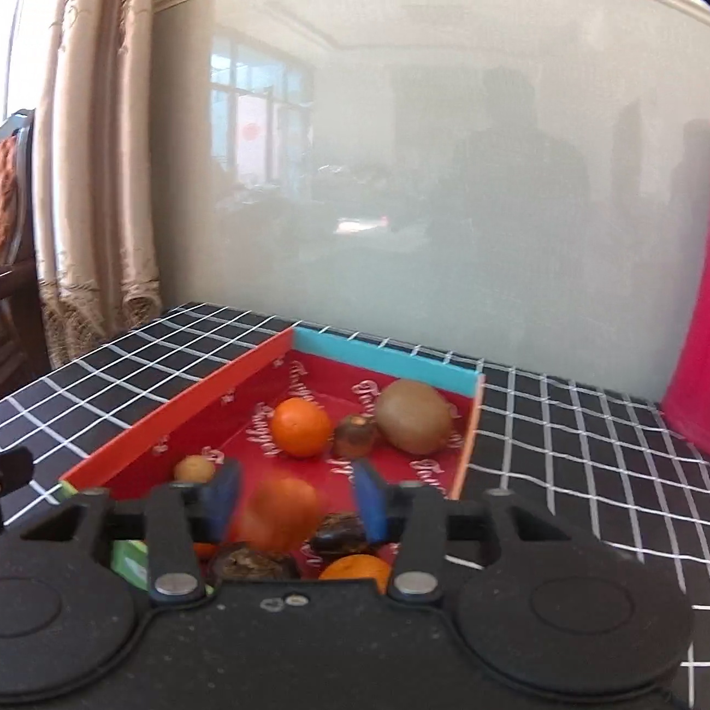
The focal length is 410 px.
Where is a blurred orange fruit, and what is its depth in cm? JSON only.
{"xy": [283, 519], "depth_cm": 19.8}
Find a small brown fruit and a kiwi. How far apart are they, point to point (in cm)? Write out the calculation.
Small brown fruit: pixel (354, 436), depth ≈ 28.1 cm
Kiwi: pixel (414, 418), depth ≈ 27.6 cm
Gap across the image ≈ 4.4 cm
Depth gap = 28.1 - 27.6 = 0.5 cm
Distance = sqrt(gap across the image^2 + depth gap^2) = sqrt(4.4^2 + 0.5^2) = 4.4 cm
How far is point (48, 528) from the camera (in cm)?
7.0
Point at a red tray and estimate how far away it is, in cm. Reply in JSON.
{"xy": [176, 432], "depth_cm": 25.0}
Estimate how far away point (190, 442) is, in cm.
26.4
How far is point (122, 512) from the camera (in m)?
0.084
